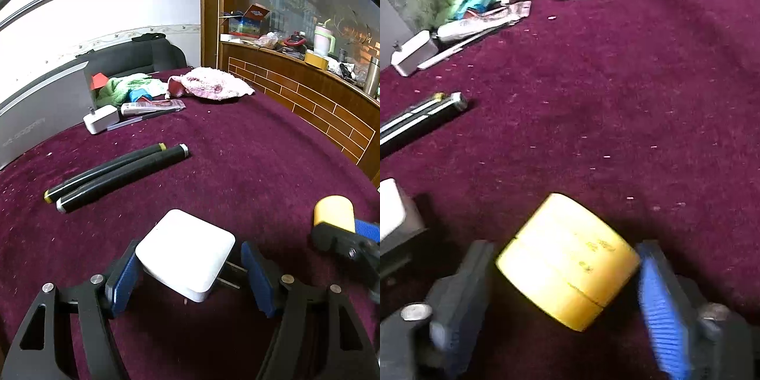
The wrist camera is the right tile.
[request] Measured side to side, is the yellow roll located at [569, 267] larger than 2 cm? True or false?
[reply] True.
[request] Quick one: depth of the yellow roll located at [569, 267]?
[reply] About 3.7 in.
